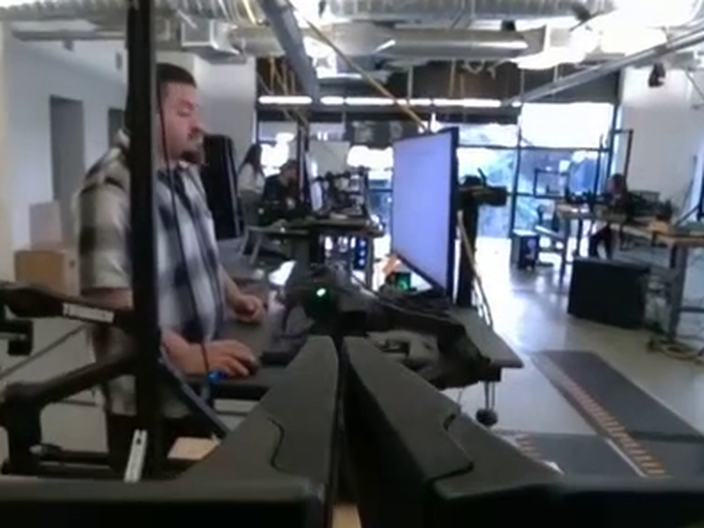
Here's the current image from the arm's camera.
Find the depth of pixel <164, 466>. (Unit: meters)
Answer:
1.01 m
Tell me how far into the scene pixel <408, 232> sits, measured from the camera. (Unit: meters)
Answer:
1.62 m
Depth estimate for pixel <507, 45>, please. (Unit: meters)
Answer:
5.67 m
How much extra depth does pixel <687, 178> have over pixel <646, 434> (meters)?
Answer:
2.63 m
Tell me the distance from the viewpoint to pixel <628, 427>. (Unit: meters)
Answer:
3.47 m
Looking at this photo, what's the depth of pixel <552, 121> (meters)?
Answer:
6.30 m
